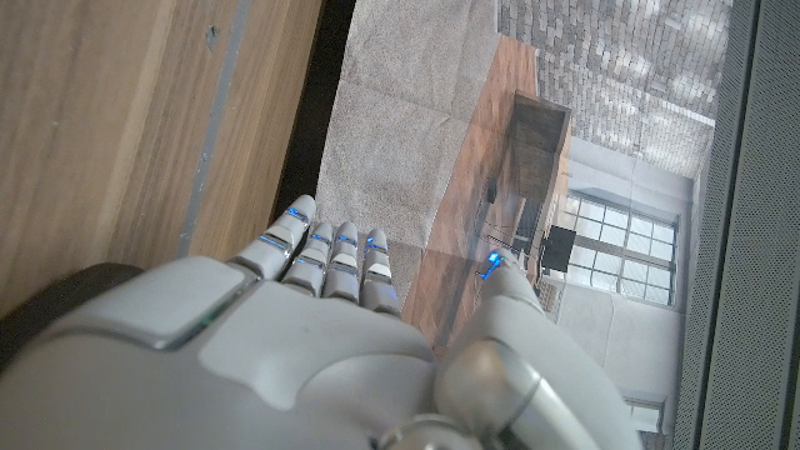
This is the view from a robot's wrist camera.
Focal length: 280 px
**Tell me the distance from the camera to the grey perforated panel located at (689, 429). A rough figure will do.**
~58 cm

